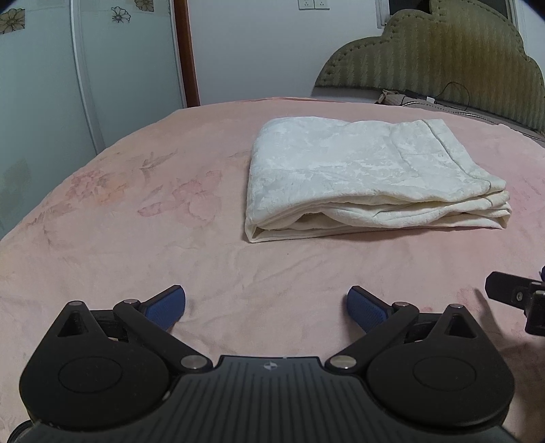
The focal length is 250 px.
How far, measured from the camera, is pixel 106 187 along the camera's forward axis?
0.283m

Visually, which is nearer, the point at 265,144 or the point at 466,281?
the point at 466,281

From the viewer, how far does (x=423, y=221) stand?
0.181 m

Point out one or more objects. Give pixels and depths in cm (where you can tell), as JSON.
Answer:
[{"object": "cream pants", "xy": [361, 174]}, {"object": "green padded headboard", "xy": [433, 55], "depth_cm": 98.8}, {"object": "pink bed cover", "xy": [136, 218], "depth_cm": 23.0}]

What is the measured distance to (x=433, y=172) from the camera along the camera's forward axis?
0.744 ft

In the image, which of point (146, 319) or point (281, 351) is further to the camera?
point (281, 351)

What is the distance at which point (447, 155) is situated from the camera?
252 millimetres

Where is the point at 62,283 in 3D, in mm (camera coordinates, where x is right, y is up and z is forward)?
(-178, -45, 157)

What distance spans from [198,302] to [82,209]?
0.216 m

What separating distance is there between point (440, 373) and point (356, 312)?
0.263ft

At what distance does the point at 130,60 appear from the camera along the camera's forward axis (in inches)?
32.40

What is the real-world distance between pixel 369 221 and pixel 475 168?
186mm

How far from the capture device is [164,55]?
1.058 metres

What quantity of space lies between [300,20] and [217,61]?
21.78 inches

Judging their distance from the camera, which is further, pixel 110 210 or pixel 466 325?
pixel 110 210

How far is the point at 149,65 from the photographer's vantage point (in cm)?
96.4

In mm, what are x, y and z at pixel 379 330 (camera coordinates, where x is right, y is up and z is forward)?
(37, -34, 76)

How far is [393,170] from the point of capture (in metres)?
0.233
